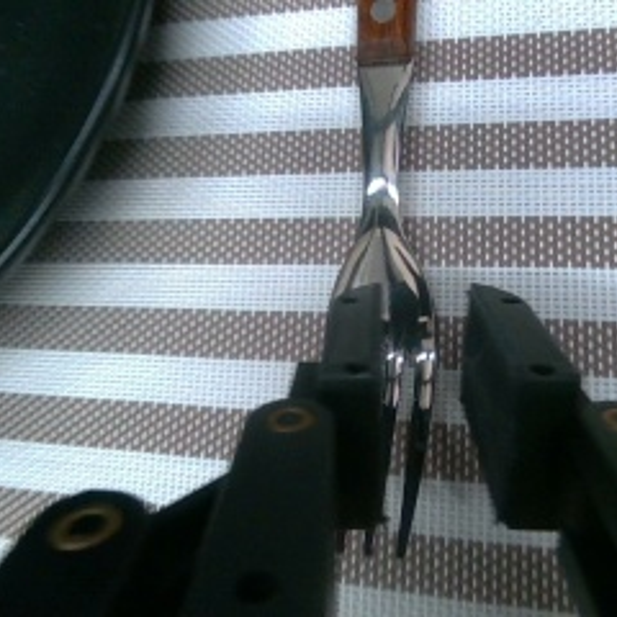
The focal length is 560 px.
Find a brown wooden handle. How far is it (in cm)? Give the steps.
Position in the image: (399, 42)
Opposite edges: (358, 33), (412, 33)
Span in pixels = 412 - 358 = 54 px
Real span ≈ 1.3 cm
Depth = focal length × real span / span in pixels = 560 × 1.3 / 54 = 13.5 cm
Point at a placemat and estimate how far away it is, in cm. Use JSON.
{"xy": [91, 386], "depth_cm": 13.6}
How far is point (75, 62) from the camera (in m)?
0.140
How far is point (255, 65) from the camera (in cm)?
14.3
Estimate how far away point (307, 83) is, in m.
0.139
